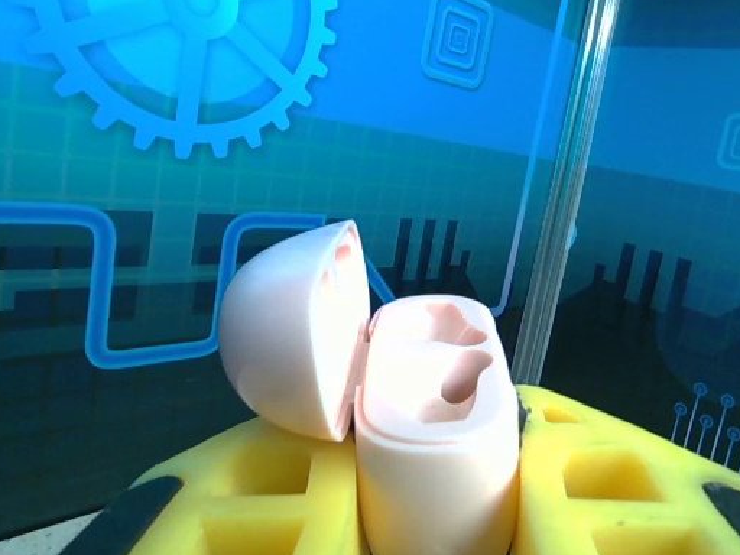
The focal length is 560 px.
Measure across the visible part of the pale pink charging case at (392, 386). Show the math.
Physical size: about 4.6 cm
Edge pixels: (274, 245), (512, 531)
Size in the image = sqrt((512 - 274)^2 + (531 - 245)^2) = 372 px
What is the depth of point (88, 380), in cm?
50.8
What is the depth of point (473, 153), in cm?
79.5
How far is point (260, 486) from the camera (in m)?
0.068
